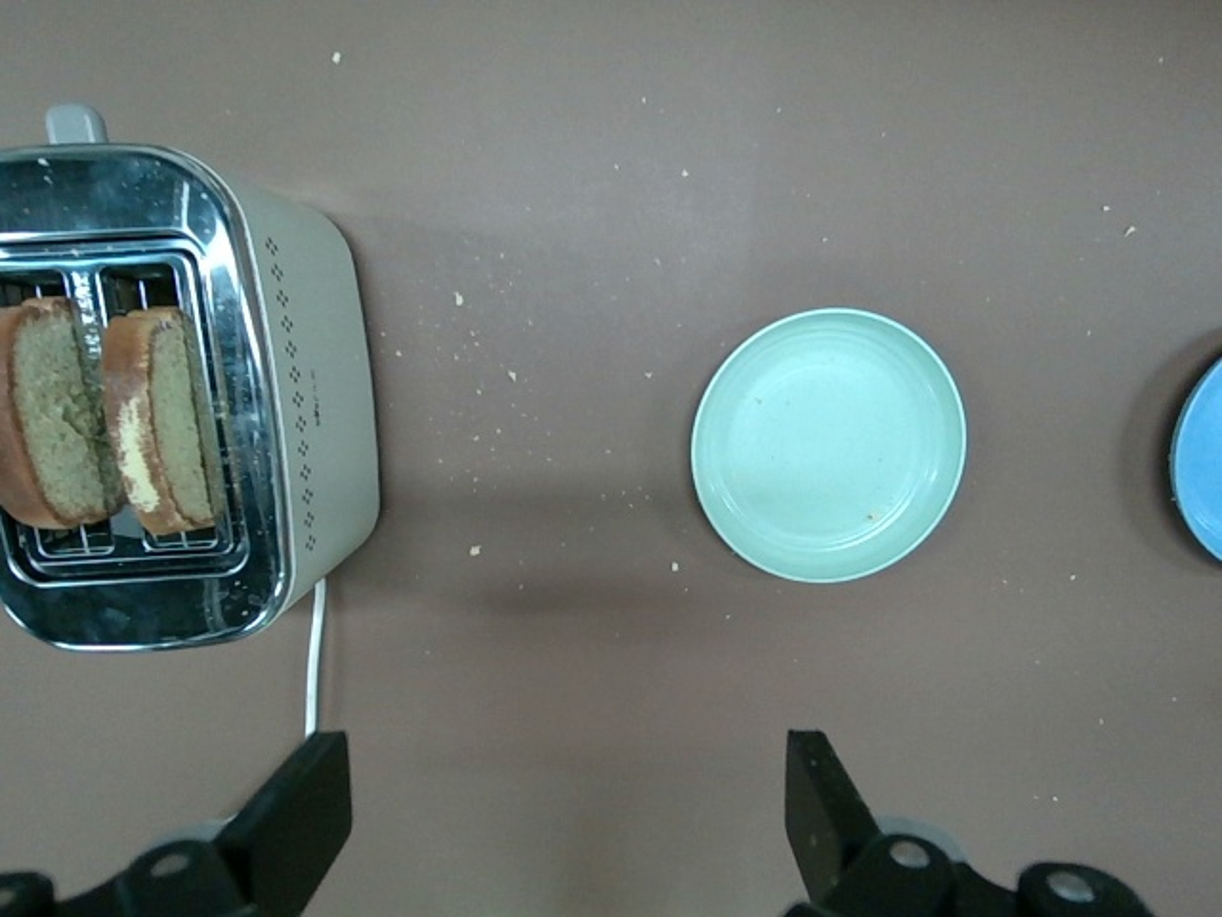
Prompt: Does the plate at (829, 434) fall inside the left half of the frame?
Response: No

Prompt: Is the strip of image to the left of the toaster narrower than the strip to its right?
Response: Yes

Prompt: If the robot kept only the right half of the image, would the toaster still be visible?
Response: No

